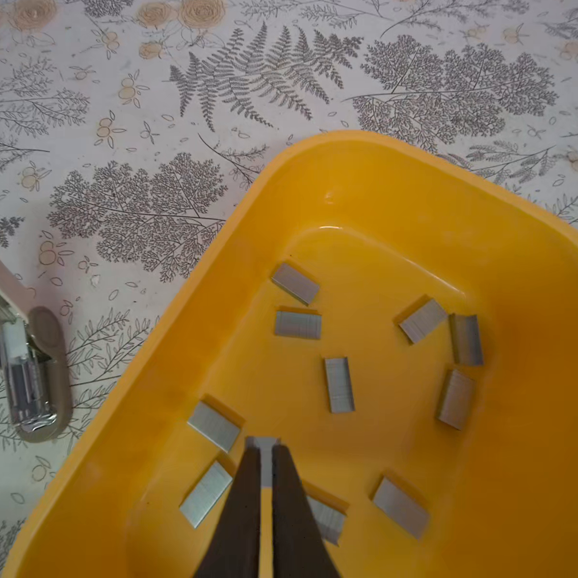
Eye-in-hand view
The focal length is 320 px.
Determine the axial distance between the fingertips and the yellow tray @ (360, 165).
10.8 cm
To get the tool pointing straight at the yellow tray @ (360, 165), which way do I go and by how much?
right 5.0 cm and up 6.2 cm
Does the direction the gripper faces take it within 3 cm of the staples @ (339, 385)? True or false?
false
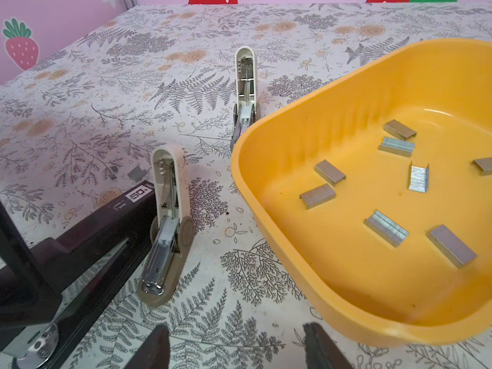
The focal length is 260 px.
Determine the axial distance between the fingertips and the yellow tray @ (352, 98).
17.6 cm
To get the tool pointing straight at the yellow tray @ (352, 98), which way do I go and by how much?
right 10.4 cm and up 5.2 cm
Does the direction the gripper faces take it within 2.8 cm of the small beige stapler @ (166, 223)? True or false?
false
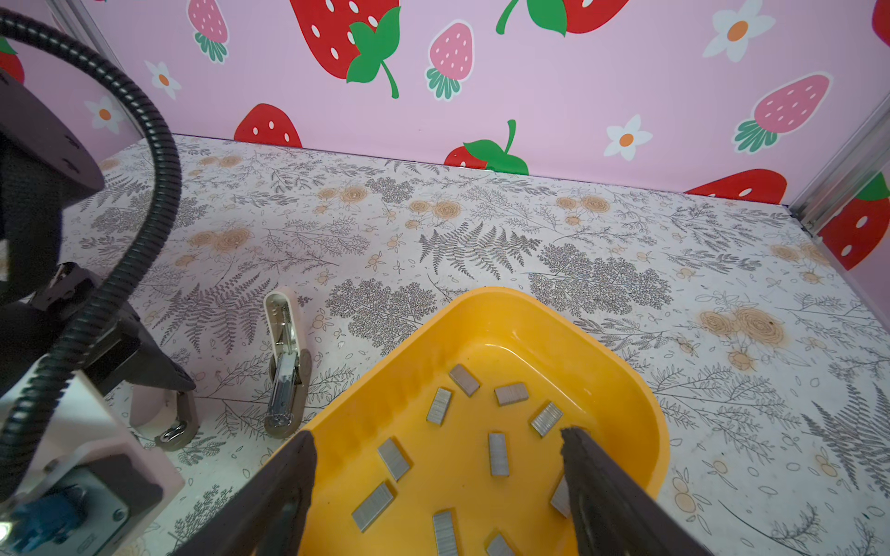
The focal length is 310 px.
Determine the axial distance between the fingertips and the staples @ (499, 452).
9.0 cm
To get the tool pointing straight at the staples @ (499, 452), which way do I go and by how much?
right 4.6 cm and down 13.3 cm
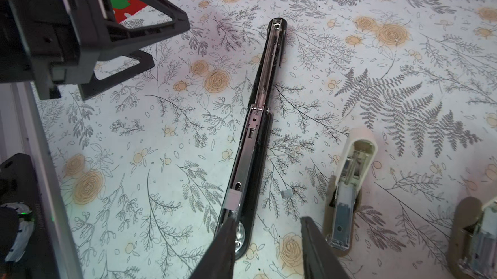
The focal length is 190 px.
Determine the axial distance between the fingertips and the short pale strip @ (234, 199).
6.9 cm
